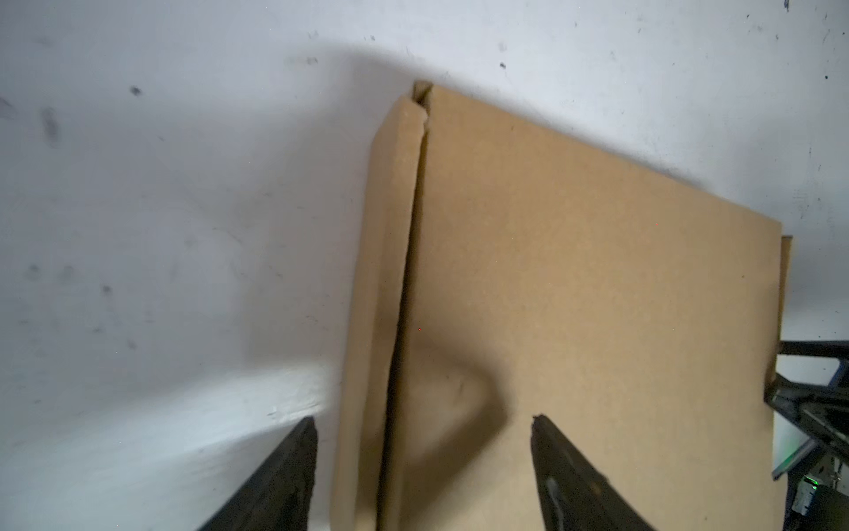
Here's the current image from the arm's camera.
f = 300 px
Fingertips: closer than 10cm to the plain brown cardboard box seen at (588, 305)? Return a boolean.
Answer: True
